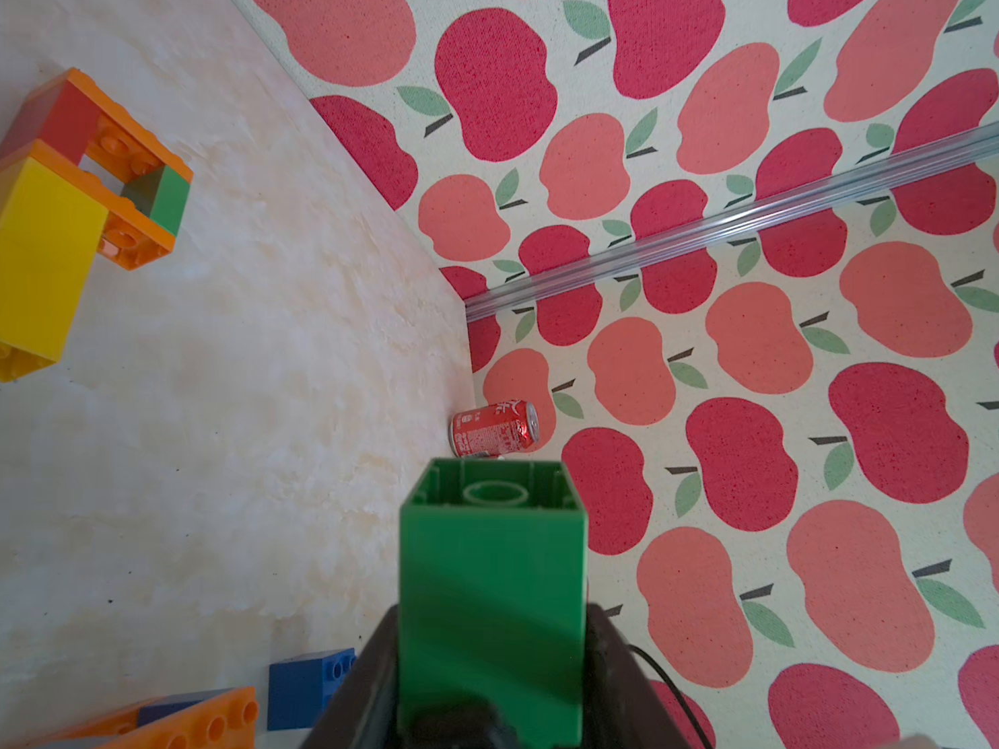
Q: After going 20 centimetres forward, am I still short of the blue brick seen at <307, 688>?
A: no
Q: The distance from the gripper fingertips to the green brick seen at <493, 552> is what in cm? Answer in a sentence.
A: The gap between the jaw tips and the green brick seen at <493, 552> is about 2.8 centimetres.
Q: Give me the side offset to the blue brick seen at <307, 688>, measured from the fingertips. Report lengths in cm. Answer in a sentence.
A: The horizontal offset in the image from the tool tip to the blue brick seen at <307, 688> is 10.8 centimetres to the left.
Q: On the wrist camera, does the arm need to shift up or down to be pointed dead at the blue brick seen at <307, 688>? Answer in a sentence.
A: To point straight at the blue brick seen at <307, 688>, the robot's hand shifts in its camera picture down.
